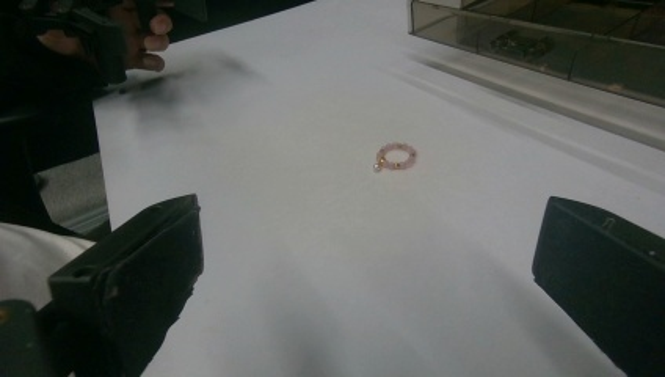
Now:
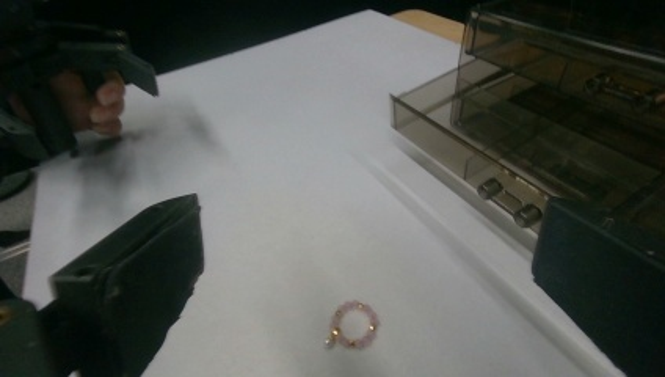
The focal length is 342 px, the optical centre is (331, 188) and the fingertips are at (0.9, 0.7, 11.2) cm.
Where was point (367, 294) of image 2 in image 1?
[404, 139]
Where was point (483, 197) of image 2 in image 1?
[494, 52]
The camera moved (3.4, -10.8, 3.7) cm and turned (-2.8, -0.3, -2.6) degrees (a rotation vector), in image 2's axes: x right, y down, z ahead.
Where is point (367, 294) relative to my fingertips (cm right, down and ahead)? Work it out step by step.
Same point in image 1: (404, 139)
Lens distortion: small
With the camera's turn undone = (404, 139) rotated by (2.8, 0.3, 2.6) degrees = (409, 125)
Parallax in y = 125 - 294 = -169 px
Pixels from centre = 125 - 188 = -63 px
Depth = (focal length · move down - pixels from centre · move ahead) / parallax = (342 · (-10.8) - (-63) · 3.7) / (-169) = (-3693.6 - (-233.1)) / (-169) = -3460.5 / (-169) = 20.5 cm
Right of the camera = (x - centre x) · depth / focal length = (367 - 331) · 20.5 / 342 = 2.2 cm
Down from the camera = (y - centre y) · depth / focal length = (294 - 188) · 20.5 / 342 = 6.4 cm
From the fingertips = (right, down, depth) - fingertips = (2.2, 6.4, 20.5) - (0.9, 0.7, 11.2) = (1.3, 5.7, 9.3) cm
Between the fingers? no
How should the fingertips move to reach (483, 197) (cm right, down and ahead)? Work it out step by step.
Same point in image 1: (494, 52)
Lens distortion: small
With the camera's turn undone = (494, 52) rotated by (2.8, 0.3, 2.6) degrees = (506, 40)
Parallax in y = 40 - 197 = -157 px
Pixels from centre = 40 - 188 = -148 px
Depth = (focal length · move down - pixels from centre · move ahead) / parallax = (342 · (-10.8) - (-148) · 3.7) / (-157) = (-3693.6 - (-547.6)) / (-157) = -3146 / (-157) = 20.0 cm
Right of the camera = (x - centre x) · depth / focal length = (483 - 331) · 20.0 / 342 = 8.9 cm
Down from the camera = (y - centre y) · depth / focal length = (197 - 188) · 20.0 / 342 = 0.5 cm
From the fingertips = (right, down, depth) - fingertips = (8.9, 0.5, 20.0) - (0.9, 0.7, 11.2) = (8.0, -0.2, 8.8) cm
Between the fingers? no
